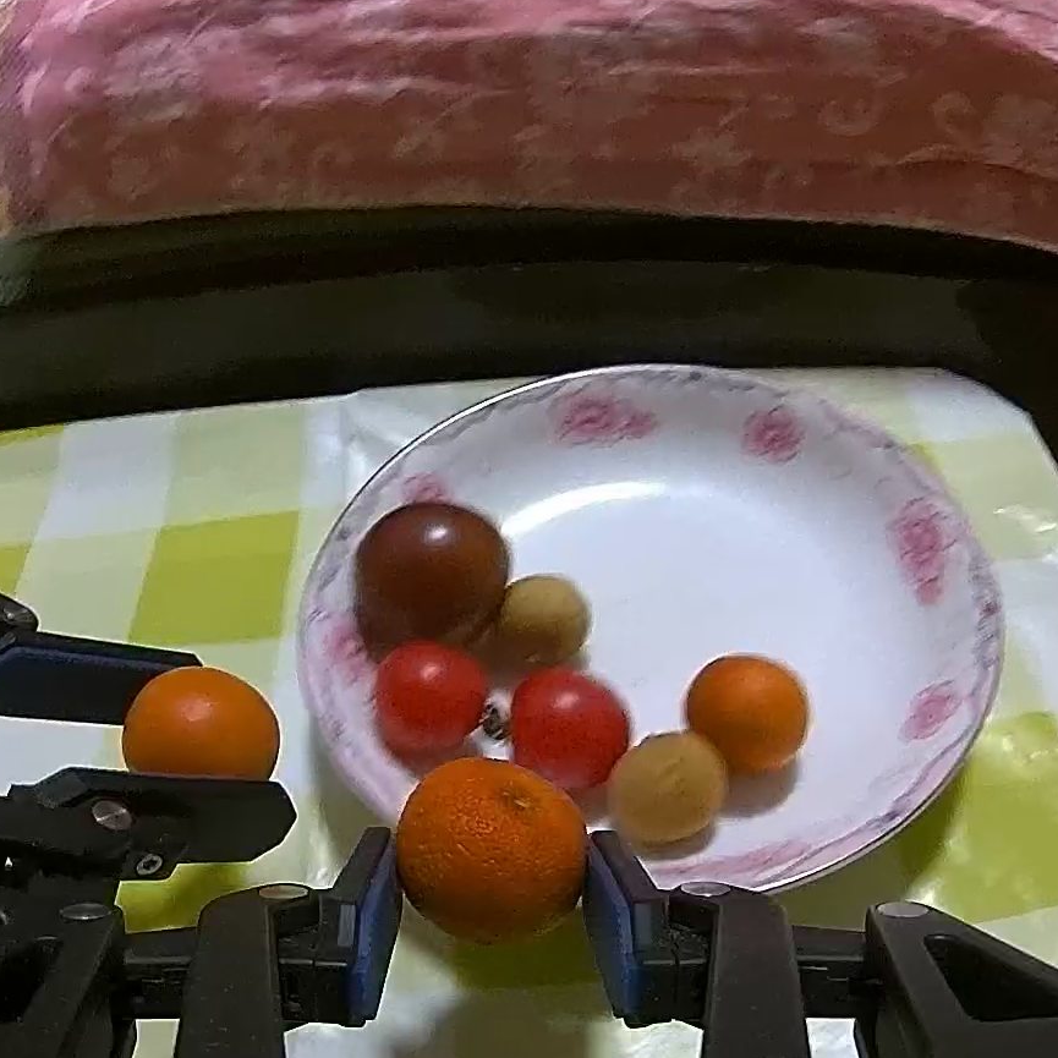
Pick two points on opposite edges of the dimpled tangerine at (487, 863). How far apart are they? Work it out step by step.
Physical span ~ 2.9 cm
Endpoints: (474, 941), (506, 762)
Apparent span = sqrt((506 - 474)**2 + (941 - 762)**2) = 182 px
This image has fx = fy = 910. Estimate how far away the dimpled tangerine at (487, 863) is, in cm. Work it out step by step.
Distance = focal length * physical span / apparent span = 910 * 2.9 / 182 = 14.5 cm
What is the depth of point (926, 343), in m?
0.307
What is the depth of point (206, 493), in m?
0.320
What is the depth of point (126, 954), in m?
0.087
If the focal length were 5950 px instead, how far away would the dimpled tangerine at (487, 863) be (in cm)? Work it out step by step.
Distance = focal length * physical span / apparent span = 5950 * 2.9 / 182 = 94.8 cm
